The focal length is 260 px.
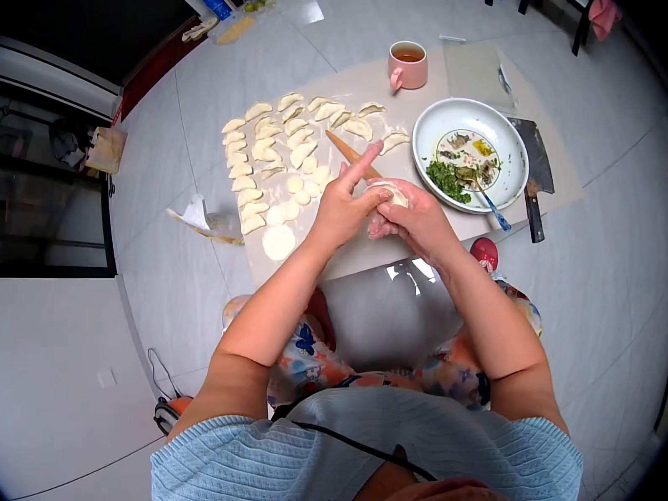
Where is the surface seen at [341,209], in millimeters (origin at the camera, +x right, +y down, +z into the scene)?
(9, -48, 306)

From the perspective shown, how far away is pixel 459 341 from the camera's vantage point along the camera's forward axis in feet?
1.369

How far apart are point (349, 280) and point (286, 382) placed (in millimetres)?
491

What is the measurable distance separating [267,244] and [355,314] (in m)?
0.442

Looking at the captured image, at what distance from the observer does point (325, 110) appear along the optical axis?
528mm

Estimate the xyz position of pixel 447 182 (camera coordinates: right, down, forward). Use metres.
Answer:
(0.219, -0.131, 0.450)

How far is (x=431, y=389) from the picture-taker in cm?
43.0

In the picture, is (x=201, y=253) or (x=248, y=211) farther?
(x=201, y=253)

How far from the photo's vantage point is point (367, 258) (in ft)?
1.637

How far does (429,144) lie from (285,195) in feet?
1.064

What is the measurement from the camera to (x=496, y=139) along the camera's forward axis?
0.441m

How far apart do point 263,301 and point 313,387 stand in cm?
22.9

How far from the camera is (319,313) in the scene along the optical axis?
80.4cm

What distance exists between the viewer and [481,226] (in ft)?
1.479

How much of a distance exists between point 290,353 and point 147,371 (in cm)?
133.1

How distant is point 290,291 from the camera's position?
0.321 m

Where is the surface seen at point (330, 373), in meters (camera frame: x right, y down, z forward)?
(-0.004, 0.247, 0.481)

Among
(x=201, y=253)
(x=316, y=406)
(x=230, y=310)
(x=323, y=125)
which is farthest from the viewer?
(x=201, y=253)

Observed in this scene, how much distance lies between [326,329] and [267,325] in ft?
1.659

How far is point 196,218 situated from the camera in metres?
0.683

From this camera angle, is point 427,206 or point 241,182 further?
point 241,182

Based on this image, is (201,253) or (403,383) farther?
(201,253)

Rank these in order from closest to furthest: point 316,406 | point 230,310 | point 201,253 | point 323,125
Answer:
1. point 316,406
2. point 230,310
3. point 323,125
4. point 201,253
